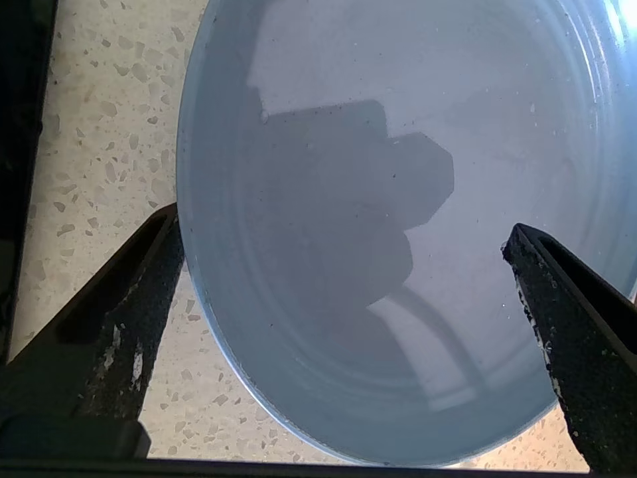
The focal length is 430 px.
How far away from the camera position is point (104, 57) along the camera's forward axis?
120 mm

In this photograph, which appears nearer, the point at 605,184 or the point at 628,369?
the point at 628,369

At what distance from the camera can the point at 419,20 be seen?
155 millimetres

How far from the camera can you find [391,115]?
0.156 m

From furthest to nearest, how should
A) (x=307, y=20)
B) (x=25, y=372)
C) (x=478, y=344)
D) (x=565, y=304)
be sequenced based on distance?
(x=478, y=344) > (x=307, y=20) > (x=565, y=304) > (x=25, y=372)

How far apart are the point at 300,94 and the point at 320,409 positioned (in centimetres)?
10.4

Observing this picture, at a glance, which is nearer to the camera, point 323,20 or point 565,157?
point 323,20

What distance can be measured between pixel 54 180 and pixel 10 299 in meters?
0.035

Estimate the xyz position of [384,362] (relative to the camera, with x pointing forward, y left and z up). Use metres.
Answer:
(0.165, -0.025, -0.047)

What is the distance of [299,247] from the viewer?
0.147 metres

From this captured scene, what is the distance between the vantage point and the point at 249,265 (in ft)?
0.444

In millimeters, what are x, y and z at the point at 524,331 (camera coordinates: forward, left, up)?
(187, -90, -40)

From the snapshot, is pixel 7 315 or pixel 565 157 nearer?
pixel 7 315

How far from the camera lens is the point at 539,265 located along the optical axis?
109 millimetres

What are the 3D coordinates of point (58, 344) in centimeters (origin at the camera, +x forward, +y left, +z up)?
(7.4, 4.6, -1.9)

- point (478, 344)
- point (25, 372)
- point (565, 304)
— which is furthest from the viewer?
point (478, 344)

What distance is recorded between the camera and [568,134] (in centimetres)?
19.2

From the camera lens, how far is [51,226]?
119 mm

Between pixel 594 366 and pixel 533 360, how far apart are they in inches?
4.15

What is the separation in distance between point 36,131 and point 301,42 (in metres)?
0.082

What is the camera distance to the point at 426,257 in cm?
17.1

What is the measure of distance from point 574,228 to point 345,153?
0.119 m

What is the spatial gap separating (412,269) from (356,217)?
3.3 cm
